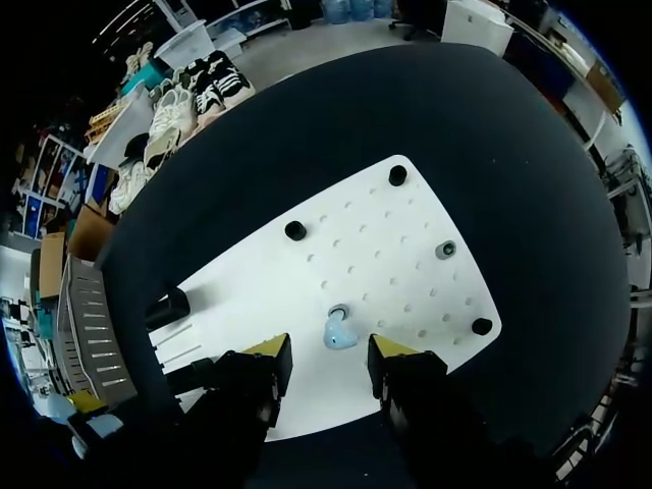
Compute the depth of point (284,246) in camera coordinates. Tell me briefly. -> 5.8 in.
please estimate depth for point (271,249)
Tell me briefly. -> 5.9 in, roughly.
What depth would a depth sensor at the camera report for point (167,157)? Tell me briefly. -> 16.8 in, roughly.
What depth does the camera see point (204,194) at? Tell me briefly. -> Depth: 7.0 in.
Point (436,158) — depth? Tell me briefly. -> Looks like 5.9 in.
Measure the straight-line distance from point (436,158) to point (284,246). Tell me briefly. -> I'd say 5.5 in.
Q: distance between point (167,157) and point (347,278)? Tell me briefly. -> Around 24.6 in, point to point.
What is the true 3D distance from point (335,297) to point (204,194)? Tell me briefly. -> Estimated: 6.3 in.
